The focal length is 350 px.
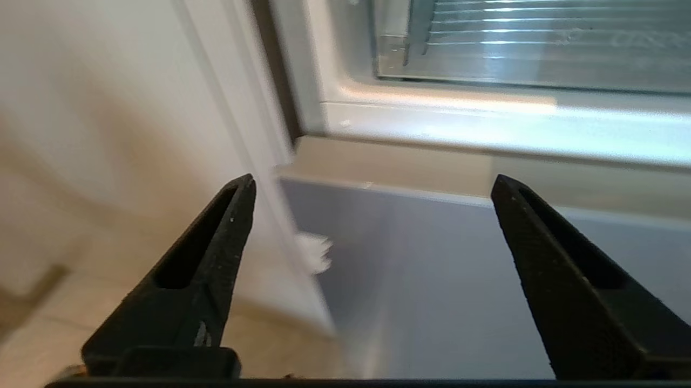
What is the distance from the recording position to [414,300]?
1.514 ft

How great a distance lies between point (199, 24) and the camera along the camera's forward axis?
1.066 ft

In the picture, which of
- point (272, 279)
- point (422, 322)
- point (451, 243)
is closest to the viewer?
point (451, 243)

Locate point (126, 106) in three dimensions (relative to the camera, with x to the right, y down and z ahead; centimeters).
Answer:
(-27.6, -10.8, 43.8)

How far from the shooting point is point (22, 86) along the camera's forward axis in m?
0.453

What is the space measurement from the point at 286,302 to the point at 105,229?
439mm

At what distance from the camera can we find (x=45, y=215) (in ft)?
2.642

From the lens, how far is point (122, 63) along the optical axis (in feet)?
1.258

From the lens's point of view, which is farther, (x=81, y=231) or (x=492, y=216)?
(x=81, y=231)

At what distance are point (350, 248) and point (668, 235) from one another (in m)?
0.277

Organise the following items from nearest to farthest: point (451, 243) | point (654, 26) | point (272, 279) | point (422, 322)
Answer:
point (654, 26), point (451, 243), point (422, 322), point (272, 279)

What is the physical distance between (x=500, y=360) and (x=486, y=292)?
23.6cm

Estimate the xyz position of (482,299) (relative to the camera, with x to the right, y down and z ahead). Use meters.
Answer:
(0.161, 0.126, 0.411)

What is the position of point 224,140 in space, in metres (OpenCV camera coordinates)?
(-0.155, -0.068, 0.446)

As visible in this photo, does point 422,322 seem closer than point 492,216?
No

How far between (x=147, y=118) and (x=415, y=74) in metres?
0.346

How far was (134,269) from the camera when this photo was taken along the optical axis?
953 millimetres

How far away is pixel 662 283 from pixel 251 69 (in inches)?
16.95

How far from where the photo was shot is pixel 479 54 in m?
0.278

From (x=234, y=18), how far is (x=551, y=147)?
0.304 metres

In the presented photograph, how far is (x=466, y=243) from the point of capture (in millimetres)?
335

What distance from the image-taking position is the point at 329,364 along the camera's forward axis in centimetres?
95.2

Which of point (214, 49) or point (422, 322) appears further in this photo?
point (422, 322)
